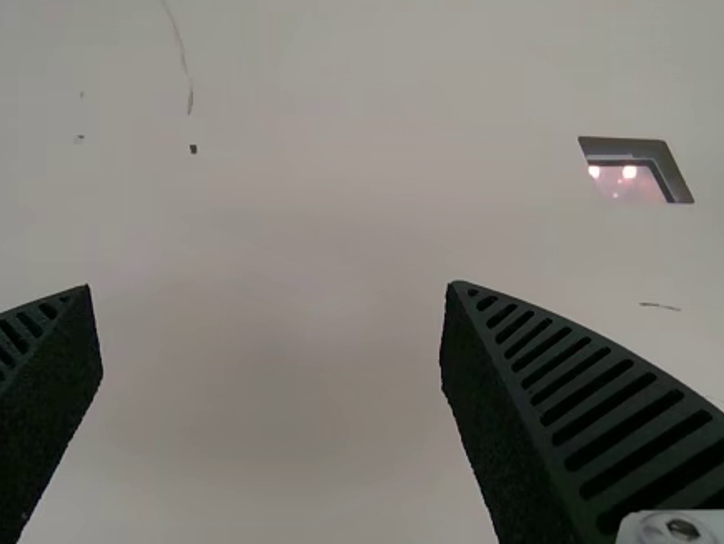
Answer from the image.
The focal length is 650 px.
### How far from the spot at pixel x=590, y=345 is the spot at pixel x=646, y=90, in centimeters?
40.5 centimeters

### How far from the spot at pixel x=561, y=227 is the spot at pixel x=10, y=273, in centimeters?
28.2 centimeters

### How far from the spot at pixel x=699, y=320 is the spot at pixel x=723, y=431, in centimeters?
29.3 centimeters

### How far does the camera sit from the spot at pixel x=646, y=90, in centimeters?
45.5 centimeters

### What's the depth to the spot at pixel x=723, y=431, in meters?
0.087 meters

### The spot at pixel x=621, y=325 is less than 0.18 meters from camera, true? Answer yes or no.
no

